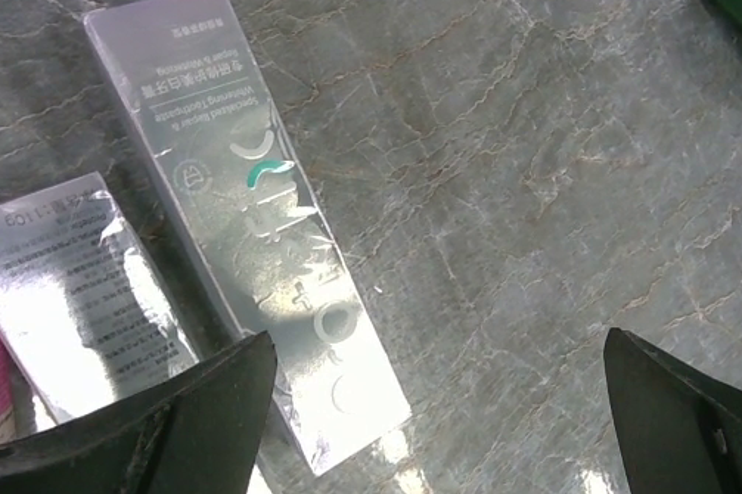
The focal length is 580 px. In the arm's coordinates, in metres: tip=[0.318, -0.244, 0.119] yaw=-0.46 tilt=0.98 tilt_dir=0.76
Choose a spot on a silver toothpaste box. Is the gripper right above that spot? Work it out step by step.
Silver toothpaste box: at (179, 65)
Spot straight below the gripper: (353, 330)
Offset right in the image ≈ -0.059 m
Offset up in the image ≈ 0.087 m
Image right, in the arm's axes = (cos(yaw), sin(yaw)) = (cos(-0.46), sin(-0.46)) = (0.896, -0.444)
Image up, in the arm's axes = (-sin(yaw), cos(yaw)) = (0.444, 0.896)
Move = offset right × image right + offset up × image up = -0.059 × (0.896, -0.444) + 0.087 × (0.444, 0.896) = (-0.014, 0.104) m
New position = tip + move = (0.318, -0.244) + (-0.014, 0.104) = (0.304, -0.140) m
Length of the move = √((-0.014)² + 0.104²) = 0.105 m
Lined up (within 0.02 m)? 0.105 ≥ 0.02, so no
